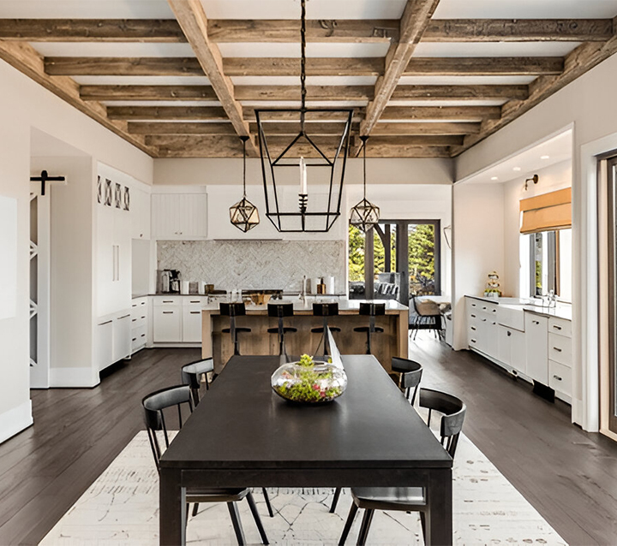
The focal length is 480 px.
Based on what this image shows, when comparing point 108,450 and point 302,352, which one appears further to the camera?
point 302,352

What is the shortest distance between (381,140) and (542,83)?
9.18ft

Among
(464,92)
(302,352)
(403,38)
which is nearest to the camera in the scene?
(403,38)

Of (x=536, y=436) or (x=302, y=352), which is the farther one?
(x=302, y=352)

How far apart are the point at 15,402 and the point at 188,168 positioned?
457cm

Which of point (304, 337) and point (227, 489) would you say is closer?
point (227, 489)

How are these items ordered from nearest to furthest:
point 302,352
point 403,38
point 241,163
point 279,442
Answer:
point 279,442 → point 403,38 → point 302,352 → point 241,163

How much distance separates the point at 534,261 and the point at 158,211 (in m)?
5.81

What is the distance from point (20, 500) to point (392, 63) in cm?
395

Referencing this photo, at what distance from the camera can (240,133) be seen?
600 centimetres

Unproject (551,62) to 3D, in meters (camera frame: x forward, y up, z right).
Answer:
(4.21, 1.84, 2.12)

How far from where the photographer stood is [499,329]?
6.26 meters

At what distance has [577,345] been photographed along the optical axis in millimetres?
4227

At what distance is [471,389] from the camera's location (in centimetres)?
534

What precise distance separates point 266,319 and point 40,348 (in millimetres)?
2574

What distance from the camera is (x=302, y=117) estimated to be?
2170mm

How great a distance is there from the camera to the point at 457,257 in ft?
24.6

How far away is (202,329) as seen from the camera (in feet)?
17.9

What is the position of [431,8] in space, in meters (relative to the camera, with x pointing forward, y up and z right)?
(2.93, 1.61, 0.75)

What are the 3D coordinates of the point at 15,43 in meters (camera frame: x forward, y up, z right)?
(3.77, 1.80, -2.29)

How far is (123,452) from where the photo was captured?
358 cm

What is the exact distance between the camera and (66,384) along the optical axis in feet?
18.0

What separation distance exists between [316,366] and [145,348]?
239 inches
